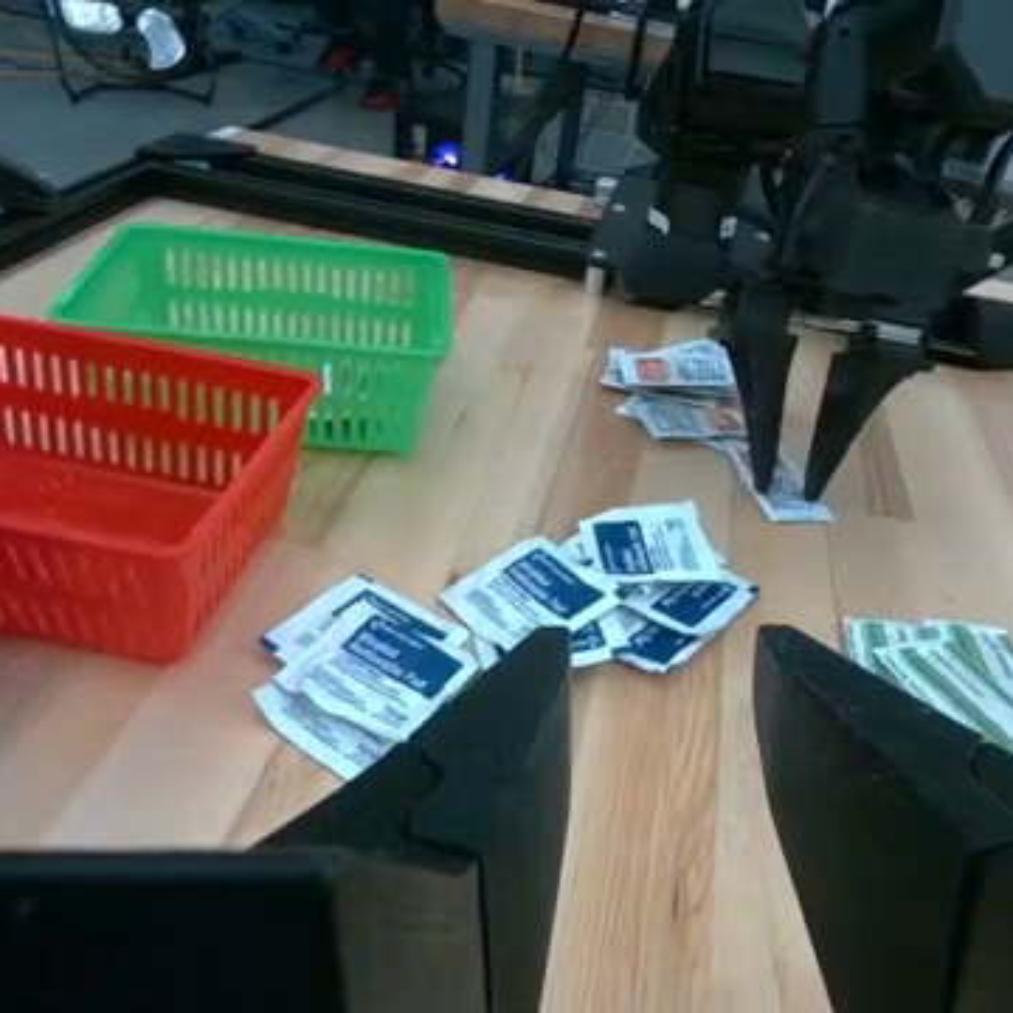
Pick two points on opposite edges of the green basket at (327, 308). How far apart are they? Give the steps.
Physical span ≈ 15.1 cm
Opposite edges: (51, 313), (443, 357)
Span in pixels = sqrt((443 - 51)^2 + (357 - 313)^2) = 394 px
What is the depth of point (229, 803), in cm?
25.1
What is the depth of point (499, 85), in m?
1.771
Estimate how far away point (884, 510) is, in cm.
43.0
